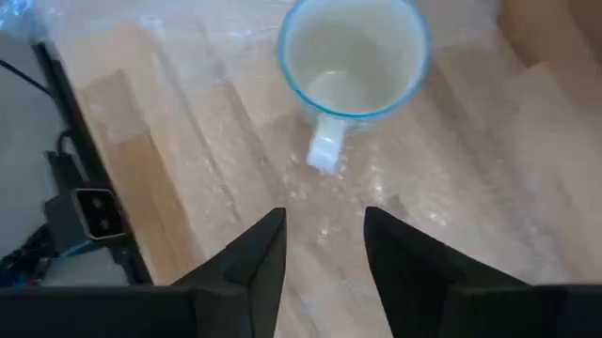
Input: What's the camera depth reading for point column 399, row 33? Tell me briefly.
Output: About 0.190 m from the camera.
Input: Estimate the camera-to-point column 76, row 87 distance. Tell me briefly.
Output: That's 0.287 m.
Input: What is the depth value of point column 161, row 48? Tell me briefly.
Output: Estimated at 0.290 m.
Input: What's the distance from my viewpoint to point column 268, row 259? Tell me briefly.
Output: 0.069 m.
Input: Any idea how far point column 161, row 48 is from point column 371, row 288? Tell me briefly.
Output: The distance is about 0.293 m.
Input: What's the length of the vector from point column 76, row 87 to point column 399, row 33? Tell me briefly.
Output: Estimated: 0.291 m.
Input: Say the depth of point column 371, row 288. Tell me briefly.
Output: Around 0.259 m.
